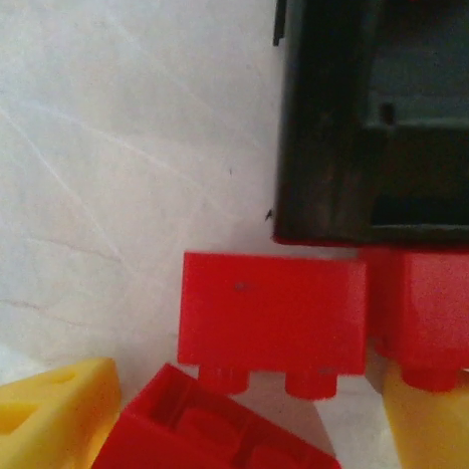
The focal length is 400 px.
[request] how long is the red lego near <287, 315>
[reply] I'd guess 3.0 centimetres.
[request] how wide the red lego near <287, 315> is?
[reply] Maybe 1.8 centimetres.
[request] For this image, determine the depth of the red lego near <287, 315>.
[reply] The red lego near <287, 315> sits about 6.5 centimetres away.
